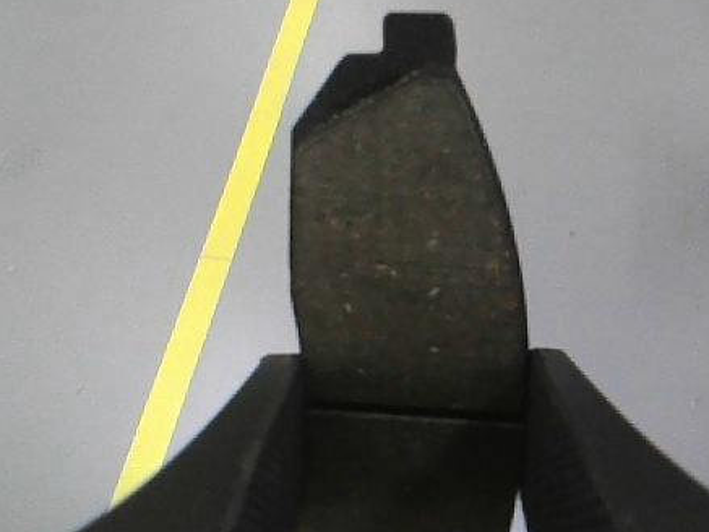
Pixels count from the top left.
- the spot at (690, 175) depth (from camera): 1.18 meters
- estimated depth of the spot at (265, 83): 1.39 meters
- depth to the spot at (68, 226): 1.32 meters
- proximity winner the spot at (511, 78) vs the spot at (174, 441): The spot at (174, 441)
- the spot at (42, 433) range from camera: 1.17 meters
